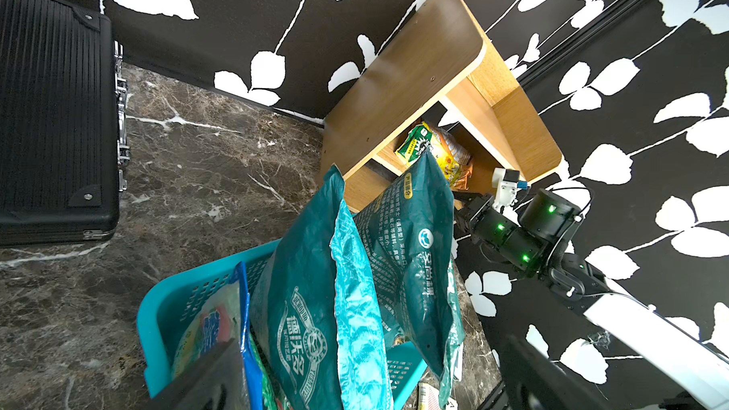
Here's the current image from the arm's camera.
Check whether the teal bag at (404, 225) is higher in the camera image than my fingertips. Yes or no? Yes.
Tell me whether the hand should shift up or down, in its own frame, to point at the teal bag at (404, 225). Down.
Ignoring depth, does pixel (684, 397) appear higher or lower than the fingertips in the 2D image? Lower.
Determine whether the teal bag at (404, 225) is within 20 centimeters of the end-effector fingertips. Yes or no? Yes.
